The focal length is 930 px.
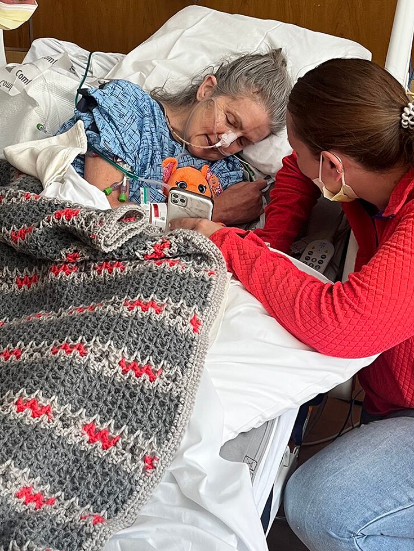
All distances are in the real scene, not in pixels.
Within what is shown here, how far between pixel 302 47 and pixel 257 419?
129 cm

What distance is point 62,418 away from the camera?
1.32 metres

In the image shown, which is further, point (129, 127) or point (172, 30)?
point (172, 30)

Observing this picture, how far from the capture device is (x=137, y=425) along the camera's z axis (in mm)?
1358

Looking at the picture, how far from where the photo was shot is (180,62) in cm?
250

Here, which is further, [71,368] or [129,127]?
[129,127]

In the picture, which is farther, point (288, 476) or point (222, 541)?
point (288, 476)

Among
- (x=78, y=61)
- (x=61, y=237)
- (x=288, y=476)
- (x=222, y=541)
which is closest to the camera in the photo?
(x=222, y=541)

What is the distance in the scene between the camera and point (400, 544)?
181 centimetres

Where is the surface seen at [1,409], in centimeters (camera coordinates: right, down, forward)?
(-28, 18, 131)

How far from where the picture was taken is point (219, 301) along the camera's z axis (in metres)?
1.51

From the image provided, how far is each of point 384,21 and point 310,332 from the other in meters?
1.54

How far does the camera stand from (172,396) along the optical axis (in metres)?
1.38

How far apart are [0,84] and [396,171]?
3.39 feet

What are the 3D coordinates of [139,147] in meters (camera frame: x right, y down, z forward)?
(-0.16, -0.30, 2.18)

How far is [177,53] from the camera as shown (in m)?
2.52

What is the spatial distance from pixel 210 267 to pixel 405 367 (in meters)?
0.50

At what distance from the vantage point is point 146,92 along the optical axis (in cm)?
232

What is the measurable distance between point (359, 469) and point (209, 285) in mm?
495

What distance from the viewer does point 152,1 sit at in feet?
9.81

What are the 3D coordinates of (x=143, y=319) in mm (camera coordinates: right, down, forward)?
(-97, 67, 1430)

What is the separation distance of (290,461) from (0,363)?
0.67 meters

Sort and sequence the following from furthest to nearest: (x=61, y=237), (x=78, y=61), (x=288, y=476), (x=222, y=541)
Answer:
(x=78, y=61), (x=288, y=476), (x=61, y=237), (x=222, y=541)
